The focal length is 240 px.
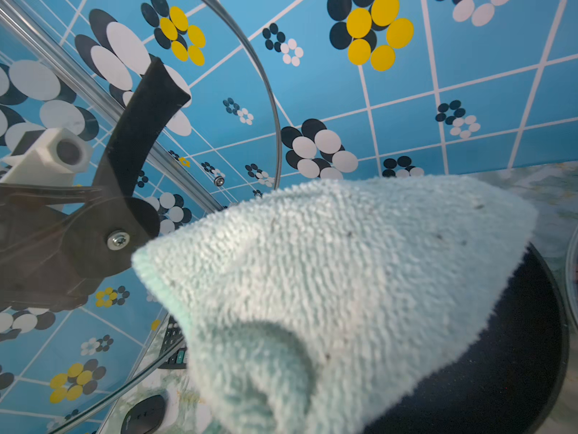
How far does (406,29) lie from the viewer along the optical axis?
12.50 inches

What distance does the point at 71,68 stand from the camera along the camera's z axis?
542 mm

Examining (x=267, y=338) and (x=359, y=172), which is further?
(x=359, y=172)

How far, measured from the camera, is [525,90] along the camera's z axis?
0.325 metres

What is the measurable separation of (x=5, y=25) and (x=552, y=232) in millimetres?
1020

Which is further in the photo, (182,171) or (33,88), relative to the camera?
(182,171)

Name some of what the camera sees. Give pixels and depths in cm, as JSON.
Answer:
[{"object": "pale mint-green cloth", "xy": [355, 282], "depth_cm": 6.0}]

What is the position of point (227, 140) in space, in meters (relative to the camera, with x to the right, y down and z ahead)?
(-0.148, -0.175, 0.583)

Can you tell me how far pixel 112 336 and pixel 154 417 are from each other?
0.870 feet

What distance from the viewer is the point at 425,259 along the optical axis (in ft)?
0.202

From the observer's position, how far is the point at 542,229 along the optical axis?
33.5 cm

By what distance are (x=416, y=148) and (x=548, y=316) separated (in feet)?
0.953

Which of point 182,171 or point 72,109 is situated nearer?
point 72,109

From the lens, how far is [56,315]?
0.538 m

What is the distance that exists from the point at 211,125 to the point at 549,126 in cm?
59.5

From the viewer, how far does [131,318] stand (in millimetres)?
652

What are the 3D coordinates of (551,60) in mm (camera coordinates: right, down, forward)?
(316, -176, 294)

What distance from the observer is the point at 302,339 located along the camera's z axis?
0.191 ft
